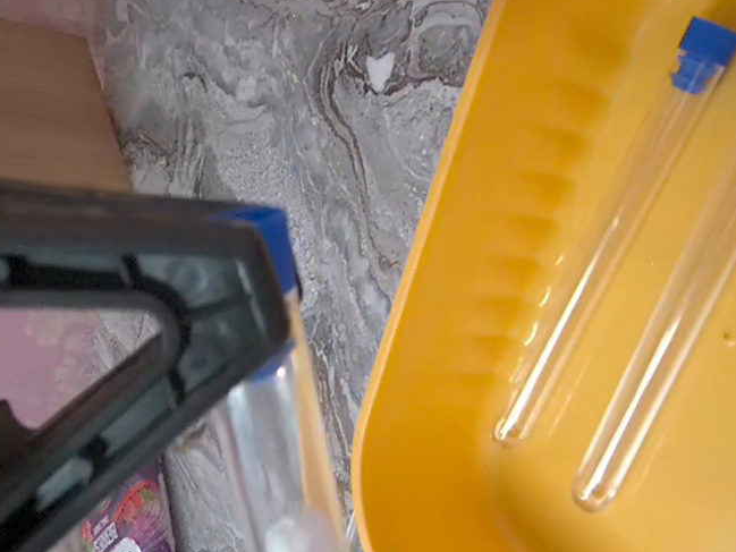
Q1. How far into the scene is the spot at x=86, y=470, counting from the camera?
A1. around 9.4 centimeters

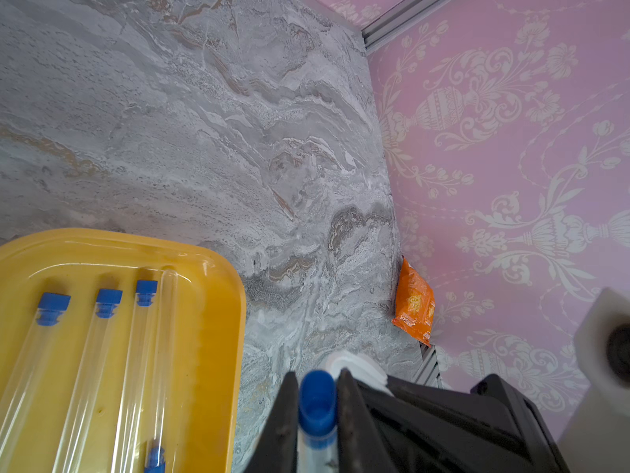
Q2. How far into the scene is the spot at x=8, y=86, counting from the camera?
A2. around 19.1 centimeters

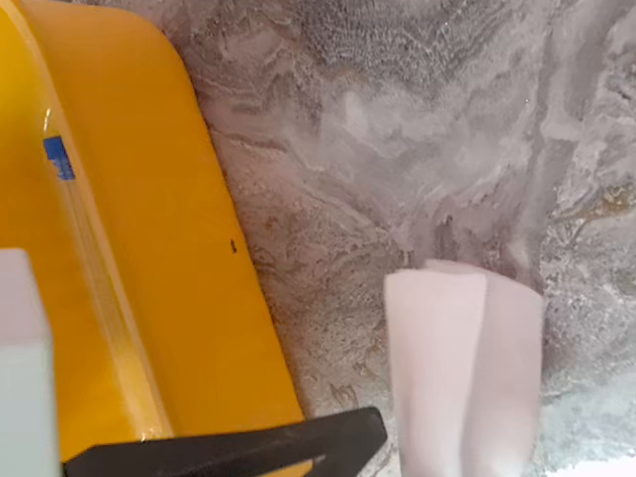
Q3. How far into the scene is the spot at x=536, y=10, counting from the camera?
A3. around 18.3 centimeters

